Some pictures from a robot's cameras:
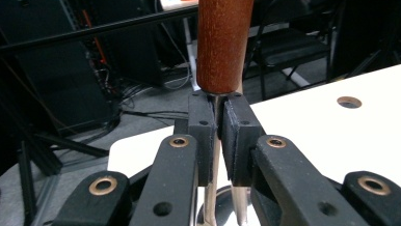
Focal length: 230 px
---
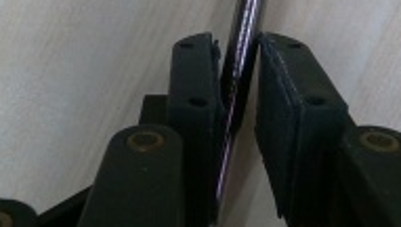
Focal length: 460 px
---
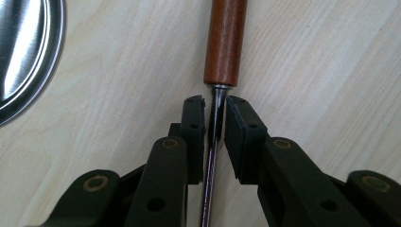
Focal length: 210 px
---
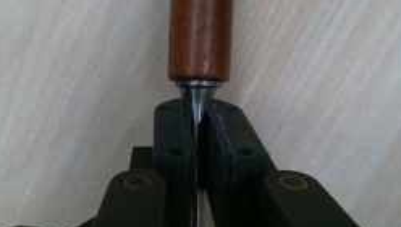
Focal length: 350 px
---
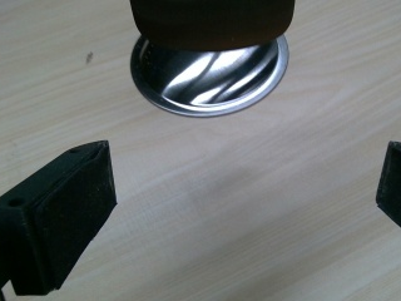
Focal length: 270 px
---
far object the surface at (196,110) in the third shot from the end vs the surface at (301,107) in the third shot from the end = The surface at (301,107) in the third shot from the end
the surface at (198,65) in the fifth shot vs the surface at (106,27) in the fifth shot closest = The surface at (198,65) in the fifth shot
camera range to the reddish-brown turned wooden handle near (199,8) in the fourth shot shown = 9 cm
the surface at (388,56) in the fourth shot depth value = 11 cm
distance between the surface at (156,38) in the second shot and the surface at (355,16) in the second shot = 5 cm
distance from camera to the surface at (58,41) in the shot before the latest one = 11 cm
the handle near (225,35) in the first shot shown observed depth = 9 cm
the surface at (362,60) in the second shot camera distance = 11 cm
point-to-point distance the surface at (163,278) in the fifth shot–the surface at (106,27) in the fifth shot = 25 cm
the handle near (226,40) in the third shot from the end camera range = 9 cm
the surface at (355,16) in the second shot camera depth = 11 cm
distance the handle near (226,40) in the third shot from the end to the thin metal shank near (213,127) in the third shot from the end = 4 cm
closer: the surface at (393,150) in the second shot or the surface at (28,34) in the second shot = The surface at (393,150) in the second shot
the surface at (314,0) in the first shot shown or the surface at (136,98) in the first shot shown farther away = The surface at (136,98) in the first shot shown
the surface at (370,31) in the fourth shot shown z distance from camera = 11 cm
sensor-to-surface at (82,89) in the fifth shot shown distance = 26 cm
